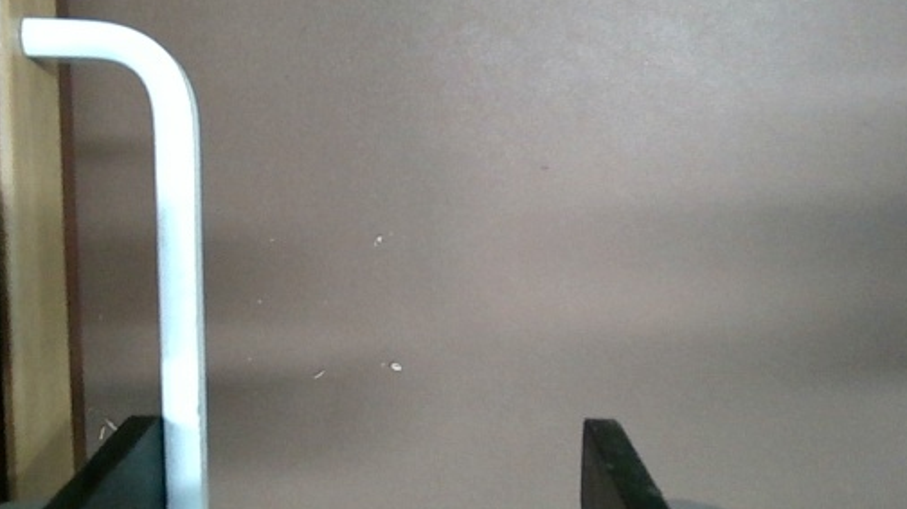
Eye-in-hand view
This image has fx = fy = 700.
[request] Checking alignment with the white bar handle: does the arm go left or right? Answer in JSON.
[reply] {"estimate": "left"}
